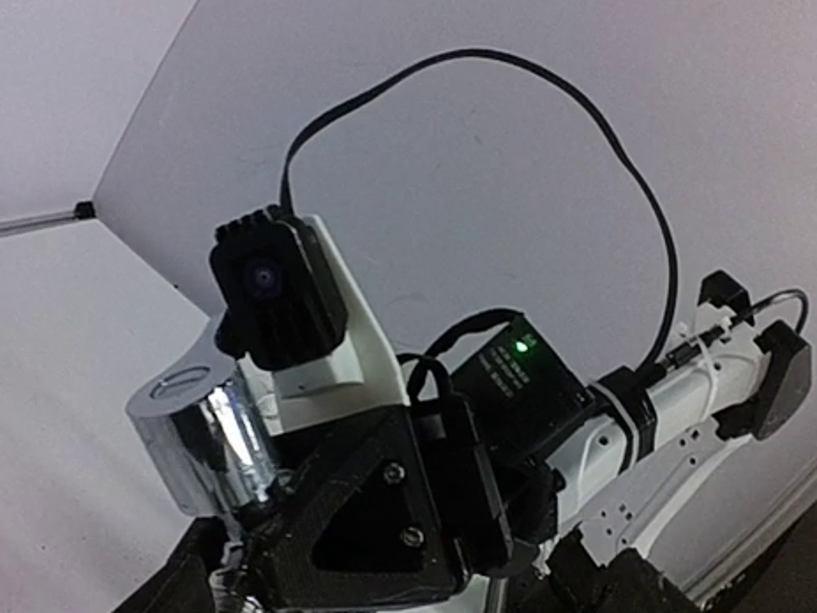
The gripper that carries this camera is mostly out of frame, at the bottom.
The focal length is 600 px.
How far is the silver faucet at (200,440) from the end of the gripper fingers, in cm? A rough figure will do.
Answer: 6 cm
